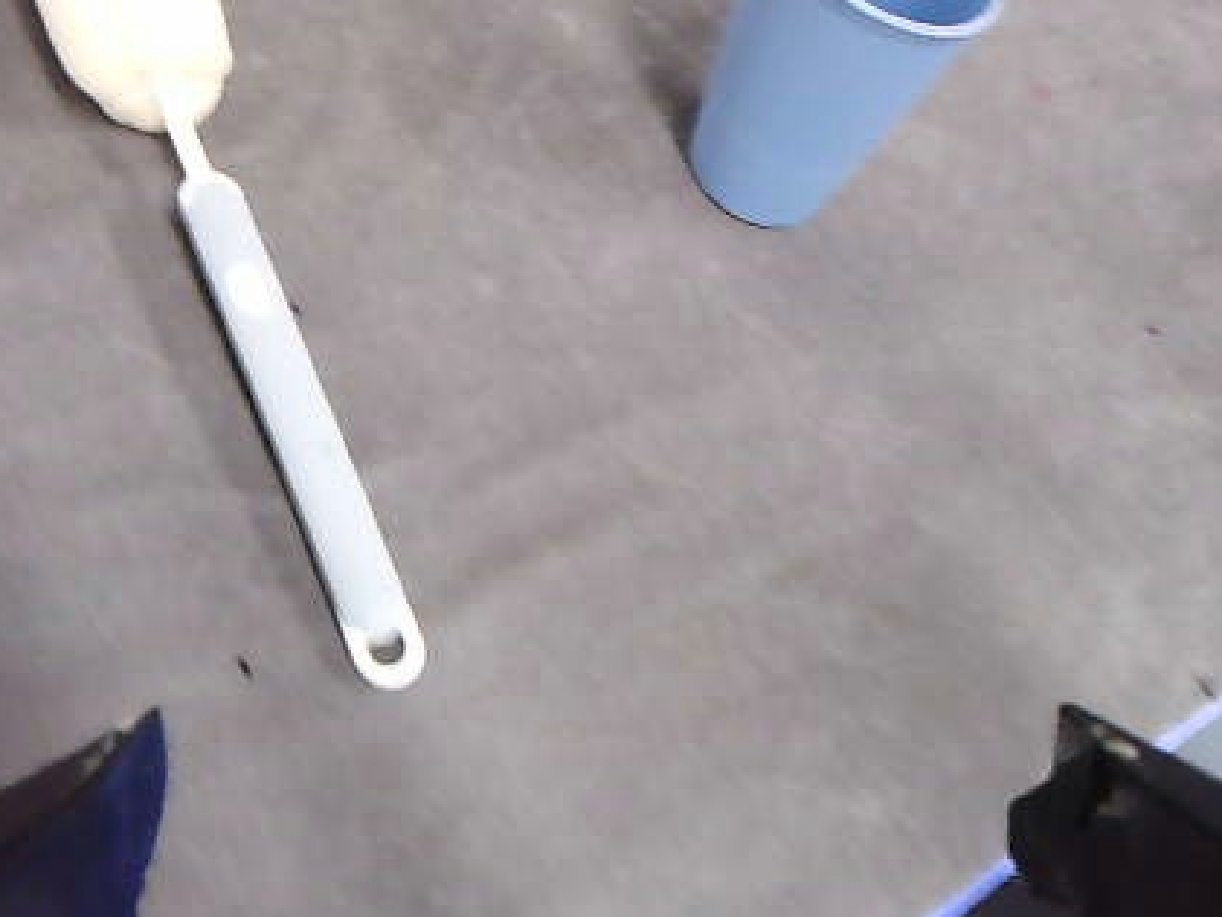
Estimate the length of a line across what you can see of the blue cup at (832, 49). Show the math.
True size ≈ 7.2 cm
Endpoints: (729, 16), (933, 82)
Size in pixels = √((933 − 729)² + (82 − 16)²) = 214 px
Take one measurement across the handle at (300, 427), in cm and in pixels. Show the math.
True size ≈ 16.8 cm
Endpoints: (201, 171), (401, 685)
Size in pixels = √((401 − 201)² + (685 − 171)²) = 552 px
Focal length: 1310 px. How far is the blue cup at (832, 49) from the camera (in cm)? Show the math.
Depth = focal length × true size ÷ size in pixels = 1310 × 7.2 ÷ 214 = 44.1 cm
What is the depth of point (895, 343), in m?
0.489
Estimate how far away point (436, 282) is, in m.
0.435
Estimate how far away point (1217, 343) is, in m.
0.548
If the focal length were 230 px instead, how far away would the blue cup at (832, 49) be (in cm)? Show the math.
Depth = focal length × true size ÷ size in pixels = 230 × 7.2 ÷ 214 = 7.7 cm
